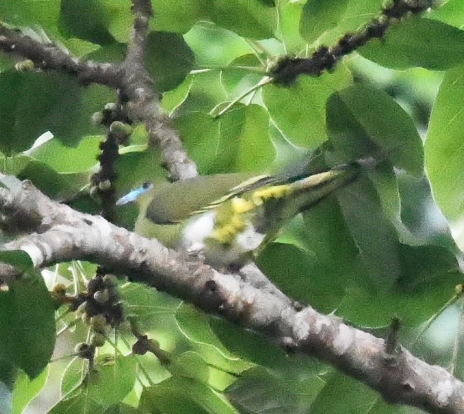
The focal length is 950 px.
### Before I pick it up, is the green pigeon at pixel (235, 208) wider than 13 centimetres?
Nope

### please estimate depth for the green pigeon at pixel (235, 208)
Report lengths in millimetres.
Approx. 899 millimetres

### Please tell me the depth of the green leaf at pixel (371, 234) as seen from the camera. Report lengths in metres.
Approx. 0.967 metres

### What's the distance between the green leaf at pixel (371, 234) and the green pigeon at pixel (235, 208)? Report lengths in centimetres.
Approx. 15.6 centimetres

